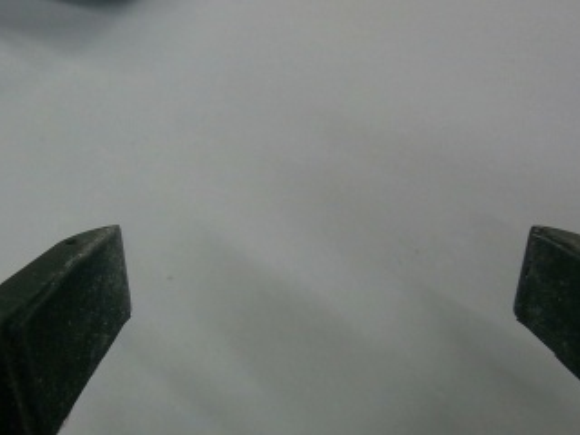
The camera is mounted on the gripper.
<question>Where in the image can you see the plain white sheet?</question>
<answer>(314, 136)</answer>
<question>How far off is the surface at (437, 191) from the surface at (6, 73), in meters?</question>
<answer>approximately 0.208m</answer>
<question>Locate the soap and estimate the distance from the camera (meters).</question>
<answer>I can't see the soap here.</answer>
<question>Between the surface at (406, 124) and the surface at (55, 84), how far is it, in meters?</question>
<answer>approximately 0.161m</answer>
